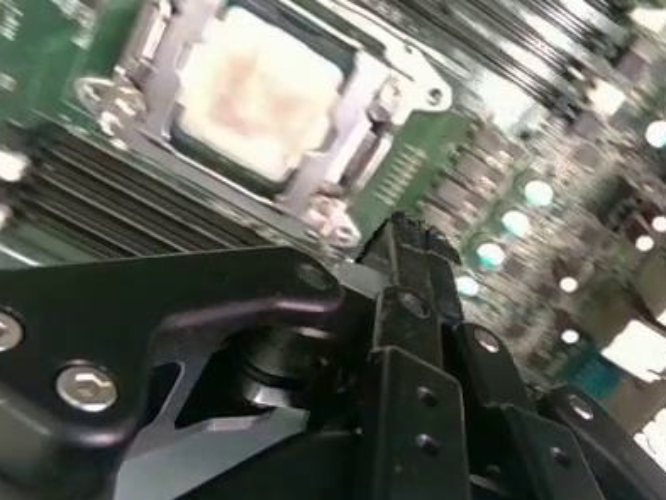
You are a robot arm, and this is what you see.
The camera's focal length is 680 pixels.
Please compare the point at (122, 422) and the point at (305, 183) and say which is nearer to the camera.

The point at (122, 422)

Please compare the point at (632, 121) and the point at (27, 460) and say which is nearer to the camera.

The point at (27, 460)

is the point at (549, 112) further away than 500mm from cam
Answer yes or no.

No

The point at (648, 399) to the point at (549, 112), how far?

104mm

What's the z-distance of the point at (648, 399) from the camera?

224mm

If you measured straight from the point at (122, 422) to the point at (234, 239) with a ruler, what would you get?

172mm

